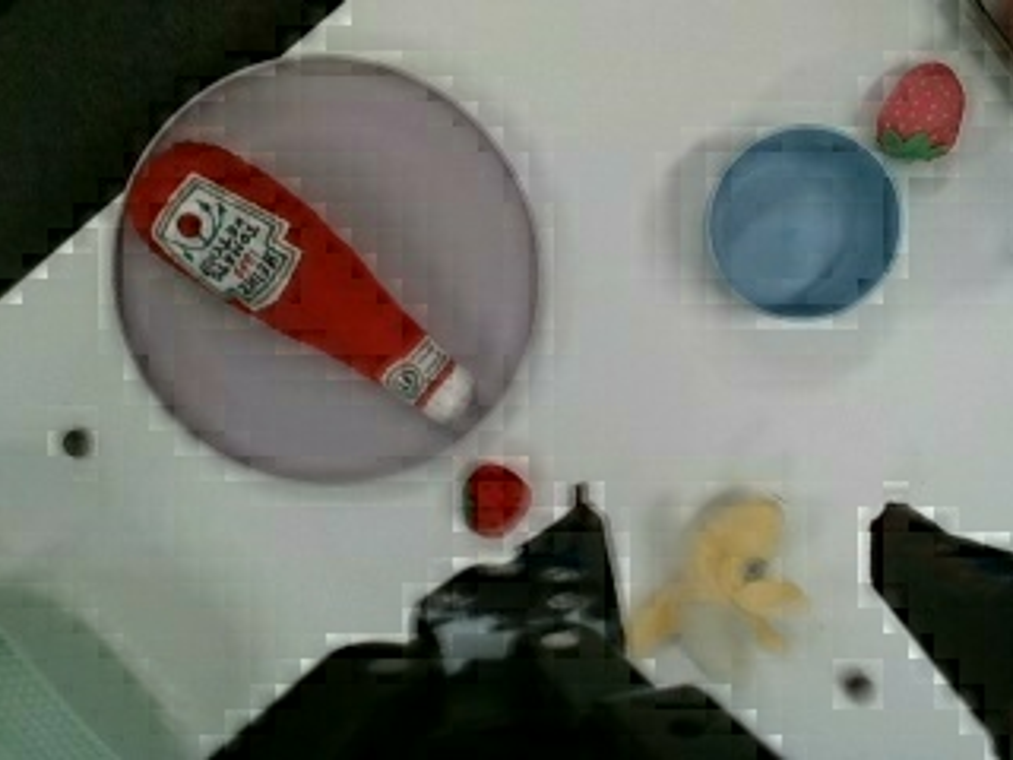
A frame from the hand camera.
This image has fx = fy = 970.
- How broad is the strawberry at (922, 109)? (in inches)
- 1.9 in
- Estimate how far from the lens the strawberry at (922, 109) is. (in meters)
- 0.564 m
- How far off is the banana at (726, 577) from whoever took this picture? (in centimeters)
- 59.5 cm
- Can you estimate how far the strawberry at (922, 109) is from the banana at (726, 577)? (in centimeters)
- 29.9 cm
